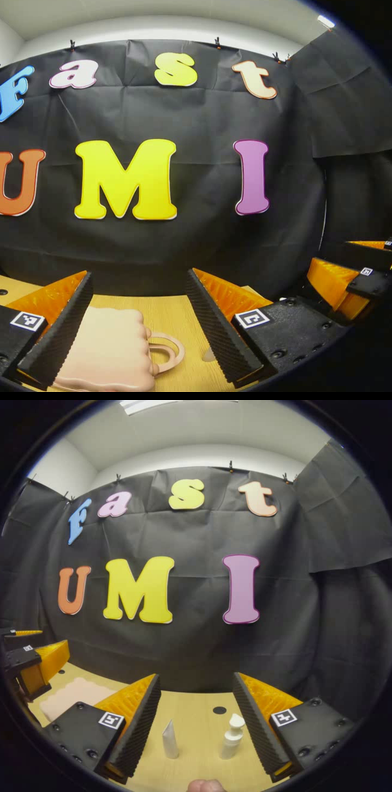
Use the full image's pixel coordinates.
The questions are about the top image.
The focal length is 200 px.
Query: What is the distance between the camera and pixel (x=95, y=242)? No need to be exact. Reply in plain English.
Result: Pixel (x=95, y=242) sits about 52cm away.
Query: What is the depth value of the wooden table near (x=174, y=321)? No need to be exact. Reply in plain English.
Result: It's roughly 45cm from the lens.
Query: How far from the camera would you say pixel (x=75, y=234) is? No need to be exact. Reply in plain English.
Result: About 51cm.
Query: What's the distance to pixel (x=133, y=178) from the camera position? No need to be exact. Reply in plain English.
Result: Close to 56cm.
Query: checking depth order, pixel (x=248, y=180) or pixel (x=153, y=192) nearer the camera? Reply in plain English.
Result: I'd say pixel (x=153, y=192).
